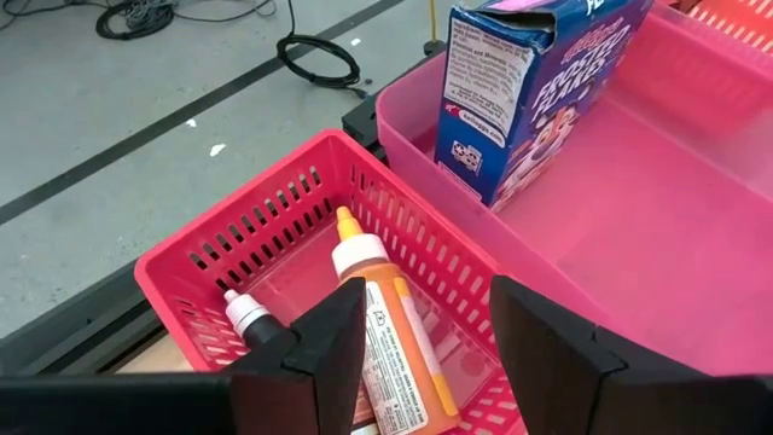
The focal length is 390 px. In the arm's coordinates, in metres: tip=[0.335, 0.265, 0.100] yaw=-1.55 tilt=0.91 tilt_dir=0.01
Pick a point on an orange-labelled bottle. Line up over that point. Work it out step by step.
Orange-labelled bottle: pixel (394, 344)
Spot straight below the gripper: (412, 349)
Gap right in the image ≈ -0.008 m
Gap up in the image ≈ 0.001 m
Image right, in the arm's axes = (cos(yaw), sin(yaw)) = (cos(-1.55), sin(-1.55)) = (0.021, -1.000)
Image up, in the arm's axes = (-sin(yaw), cos(yaw)) = (1.000, 0.021)
Move = gap right × image right + gap up × image up = -0.008 × (0.021, -1.000) + 0.001 × (1.000, 0.021) = (0.001, 0.008) m
Target = tip + move = (0.335, 0.265) + (0.001, 0.008) = (0.336, 0.273) m
Length of the move = √(0.001² + 0.008²) = 0.008 m
Lined up already (within 0.02 m)? 0.008 < 0.02, so yes
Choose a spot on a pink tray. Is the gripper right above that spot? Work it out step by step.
Pink tray: pixel (676, 242)
Spot straight below the gripper: (412, 349)
Gap right in the image ≈ 0.159 m
Gap up in the image ≈ 0.068 m
Image right, in the arm's axes = (cos(yaw), sin(yaw)) = (cos(-1.55), sin(-1.55)) = (0.021, -1.000)
Image up, in the arm's axes = (-sin(yaw), cos(yaw)) = (1.000, 0.021)
Move = gap right × image right + gap up × image up = 0.159 × (0.021, -1.000) + 0.068 × (1.000, 0.021) = (0.071, -0.158) m
Target = tip + move = (0.335, 0.265) + (0.071, -0.158) = (0.406, 0.107) m
Length of the move = √(0.071² + (-0.158)²) = 0.173 m
Lined up (within 0.02 m)? 0.173 ≥ 0.02, so no
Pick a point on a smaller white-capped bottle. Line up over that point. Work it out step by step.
Smaller white-capped bottle: pixel (248, 317)
Spot straight below the gripper: (412, 349)
Gap right in the image ≈ -0.079 m
Gap up in the image ≈ 0.020 m
Image right, in the arm's axes = (cos(yaw), sin(yaw)) = (cos(-1.55), sin(-1.55)) = (0.021, -1.000)
Image up, in the arm's axes = (-sin(yaw), cos(yaw)) = (1.000, 0.021)
Move = gap right × image right + gap up × image up = -0.079 × (0.021, -1.000) + 0.020 × (1.000, 0.021) = (0.018, 0.079) m
Target = tip + move = (0.335, 0.265) + (0.018, 0.079) = (0.353, 0.344) m
Length of the move = √(0.018² + 0.079²) = 0.081 m
Lined up already (within 0.02 m)? 0.081 ≥ 0.02, so no
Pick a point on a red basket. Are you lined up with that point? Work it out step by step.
Red basket: pixel (260, 230)
Spot straight below the gripper: (412, 349)
Gap right in the image ≈ -0.076 m
Gap up in the image ≈ 0.060 m
Image right, in the arm's axes = (cos(yaw), sin(yaw)) = (cos(-1.55), sin(-1.55)) = (0.021, -1.000)
Image up, in the arm's axes = (-sin(yaw), cos(yaw)) = (1.000, 0.021)
Move = gap right × image right + gap up × image up = -0.076 × (0.021, -1.000) + 0.060 × (1.000, 0.021) = (0.058, 0.077) m
Target = tip + move = (0.335, 0.265) + (0.058, 0.077) = (0.393, 0.342) m
Length of the move = √(0.058² + 0.077²) = 0.096 m
Lined up (within 0.02 m)? 0.096 ≥ 0.02, so no
